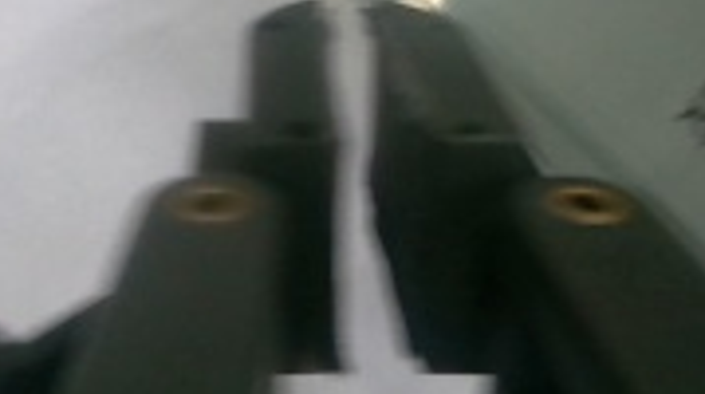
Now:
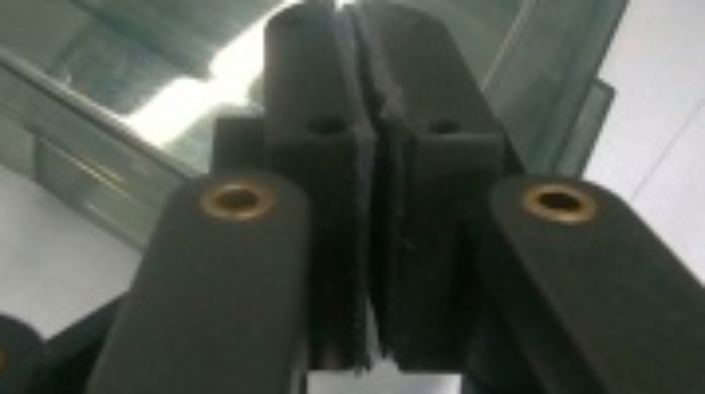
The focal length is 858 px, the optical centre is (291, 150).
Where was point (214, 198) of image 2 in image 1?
on the gripper
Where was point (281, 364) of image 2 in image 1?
on the gripper
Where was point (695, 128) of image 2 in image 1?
out of view
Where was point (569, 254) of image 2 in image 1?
on the gripper
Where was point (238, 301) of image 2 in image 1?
on the gripper
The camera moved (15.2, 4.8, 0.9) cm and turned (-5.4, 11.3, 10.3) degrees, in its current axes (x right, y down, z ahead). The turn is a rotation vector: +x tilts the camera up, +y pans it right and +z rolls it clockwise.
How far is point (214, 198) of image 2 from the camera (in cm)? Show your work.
In image 1: it moves with the camera, so can't triangulate
Estimated depth ≈ 8.3 cm
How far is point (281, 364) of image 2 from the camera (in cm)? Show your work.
In image 1: it moves with the camera, so can't triangulate
Estimated depth ≈ 6.2 cm
